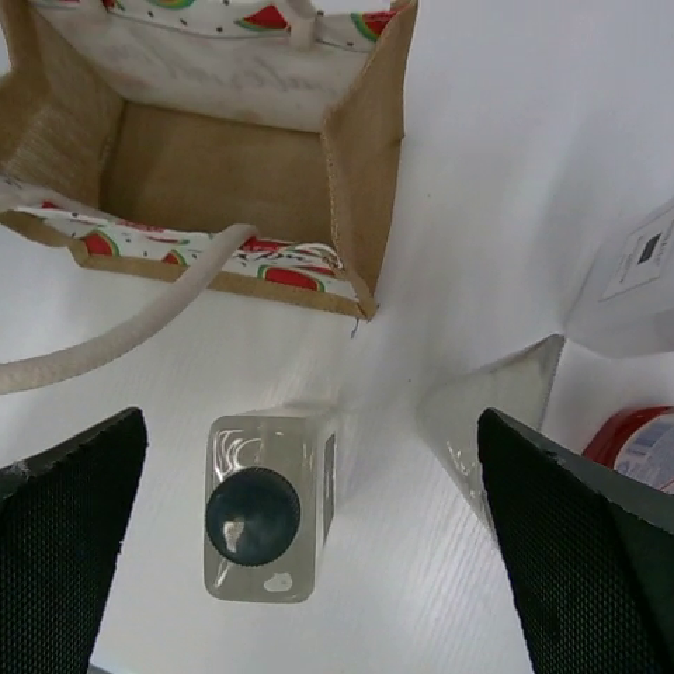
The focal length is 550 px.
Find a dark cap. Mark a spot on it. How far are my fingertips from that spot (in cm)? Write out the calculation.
Where the fingertips would meet: pixel (309, 416), depth ≈ 14.9 cm
Dark cap: pixel (264, 510), depth ≈ 19.9 cm
Forward = object depth - fingertip depth = 19.9 - 14.9 = 5.0 cm
Right of the fingertips ≈ -1.7 cm
Down from the fingertips ≈ 4.1 cm
Total distance = √(forward² + right² + down²) = √(5.0² + (-1.7)² + 4.1²) = 6.7 cm
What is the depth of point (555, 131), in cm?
38.4
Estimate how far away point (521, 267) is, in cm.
37.8
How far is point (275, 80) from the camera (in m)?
0.305
